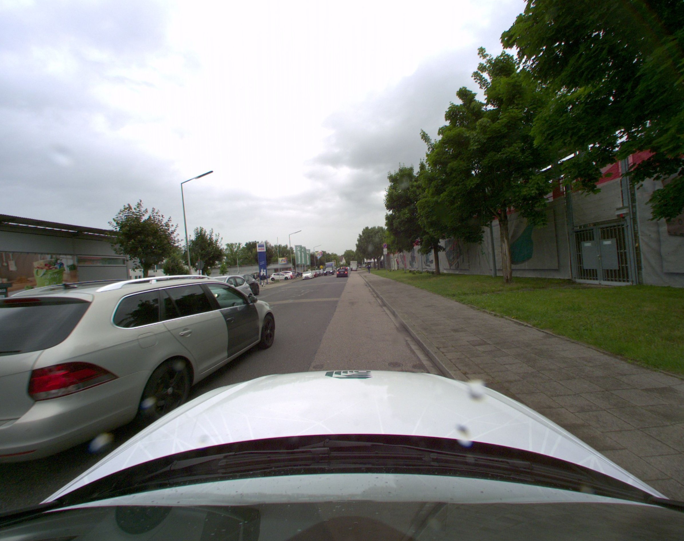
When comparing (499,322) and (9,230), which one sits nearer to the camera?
(499,322)

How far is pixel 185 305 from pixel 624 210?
39.1ft

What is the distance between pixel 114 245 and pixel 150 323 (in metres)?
22.4

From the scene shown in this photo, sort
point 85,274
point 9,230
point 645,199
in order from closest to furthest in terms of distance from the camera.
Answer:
point 645,199 → point 9,230 → point 85,274

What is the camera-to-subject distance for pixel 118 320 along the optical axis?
2.57m

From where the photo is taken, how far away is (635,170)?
4.77m

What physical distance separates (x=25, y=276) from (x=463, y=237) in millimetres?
21690

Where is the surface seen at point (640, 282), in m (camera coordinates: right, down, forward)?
(9.06, 0.34, 8.35)

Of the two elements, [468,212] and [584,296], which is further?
[468,212]

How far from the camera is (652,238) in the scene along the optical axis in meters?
7.89

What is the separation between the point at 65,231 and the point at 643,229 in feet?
86.1

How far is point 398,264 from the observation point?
185 ft

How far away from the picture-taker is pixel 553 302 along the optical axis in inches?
262

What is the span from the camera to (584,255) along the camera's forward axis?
10.2 m

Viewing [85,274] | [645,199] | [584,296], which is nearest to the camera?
[645,199]

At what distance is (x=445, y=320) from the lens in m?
6.62

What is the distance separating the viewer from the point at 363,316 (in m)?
8.39

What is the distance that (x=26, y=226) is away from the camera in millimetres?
14384

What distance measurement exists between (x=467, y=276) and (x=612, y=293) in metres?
10.9

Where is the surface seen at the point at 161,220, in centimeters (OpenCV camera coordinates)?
(-1237, -340, 1921)

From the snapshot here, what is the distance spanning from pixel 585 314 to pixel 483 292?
5.01m

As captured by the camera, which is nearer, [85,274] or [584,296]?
[584,296]

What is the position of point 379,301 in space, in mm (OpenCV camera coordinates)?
(1626, 1310, 11857)
